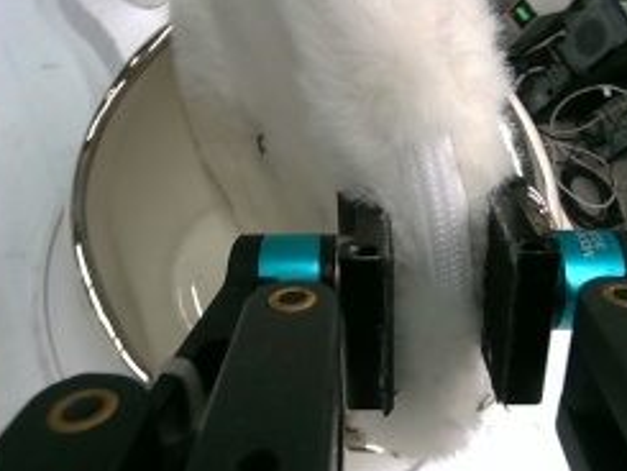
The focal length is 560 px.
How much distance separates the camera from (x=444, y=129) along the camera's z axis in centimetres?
9.8

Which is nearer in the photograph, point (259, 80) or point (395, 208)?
point (395, 208)

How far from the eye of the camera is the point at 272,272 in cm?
8.8

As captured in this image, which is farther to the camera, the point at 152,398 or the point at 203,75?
the point at 203,75

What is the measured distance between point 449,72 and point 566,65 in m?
1.420

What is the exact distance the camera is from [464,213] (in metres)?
0.098

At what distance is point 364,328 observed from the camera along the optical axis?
88 mm

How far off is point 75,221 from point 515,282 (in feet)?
0.327

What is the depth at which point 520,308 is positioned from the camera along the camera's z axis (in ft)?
0.273

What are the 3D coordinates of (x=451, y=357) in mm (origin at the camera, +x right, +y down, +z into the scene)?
(27, 24, 106)

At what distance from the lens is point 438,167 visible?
3.82 inches

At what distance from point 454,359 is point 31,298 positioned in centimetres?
14.5

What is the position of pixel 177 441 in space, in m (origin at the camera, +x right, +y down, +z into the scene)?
(-0.015, 0.024, 0.066)

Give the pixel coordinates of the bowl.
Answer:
(159, 257)

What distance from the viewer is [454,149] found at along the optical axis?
98 millimetres

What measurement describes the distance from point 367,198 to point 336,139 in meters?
0.012

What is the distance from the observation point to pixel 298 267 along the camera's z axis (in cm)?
8.7

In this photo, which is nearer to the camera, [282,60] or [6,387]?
[282,60]
